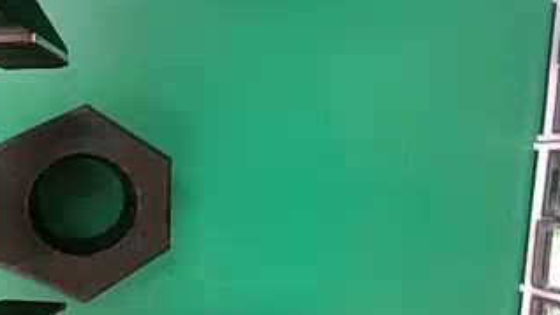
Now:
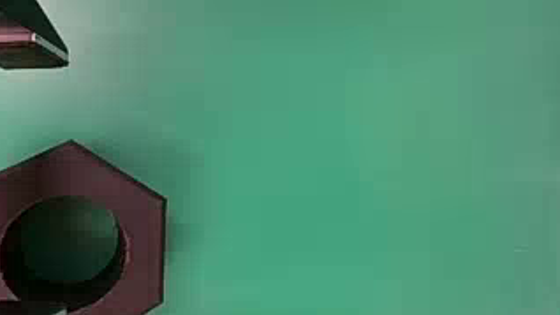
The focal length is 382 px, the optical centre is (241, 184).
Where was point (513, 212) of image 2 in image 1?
[476, 178]
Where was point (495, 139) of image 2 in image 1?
[461, 112]
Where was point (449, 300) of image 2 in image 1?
[420, 256]
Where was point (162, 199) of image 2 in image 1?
[168, 159]
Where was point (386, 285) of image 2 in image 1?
[364, 243]
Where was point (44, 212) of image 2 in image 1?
[57, 175]
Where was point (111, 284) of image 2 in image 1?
[125, 234]
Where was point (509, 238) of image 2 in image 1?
[473, 201]
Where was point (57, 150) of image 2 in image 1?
[73, 113]
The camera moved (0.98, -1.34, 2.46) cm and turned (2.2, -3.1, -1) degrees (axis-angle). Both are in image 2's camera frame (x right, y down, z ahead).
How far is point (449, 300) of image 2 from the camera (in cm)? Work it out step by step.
Match in image 1: (420, 256)
Lens distortion: small
Without the rotation = (420, 256) rotated by (-2.2, 3.1, 1) degrees = (446, 277)
Parallax in y = 277 - 300 = -23 px
Pixels from centre = 277 - 184 = 93 px
Depth = (focal length · move down - pixels from centre · move ahead) / parallax = (382 · (-1.34) - 93 · 2.46) / (-23) = (-511.88 - 228.78) / (-23) = -740.66 / (-23) = 32.2 cm
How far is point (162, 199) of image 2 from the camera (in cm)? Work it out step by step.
Match in image 1: (168, 159)
Lens distortion: small
Without the rotation = (168, 159) rotated by (-2.2, 3.1, 1) degrees = (190, 173)
Parallax in x = 190 - 162 = 28 px
Pixels from centre = 190 - 241 = -51 px
Depth = (focal length · move right - pixels from centre · move ahead) / parallax = (382 · 0.98 - (-51) · 2.46) / 28 = (374.36 - (-125.46)) / 28 = 499.82 / 28 = 17.9 cm
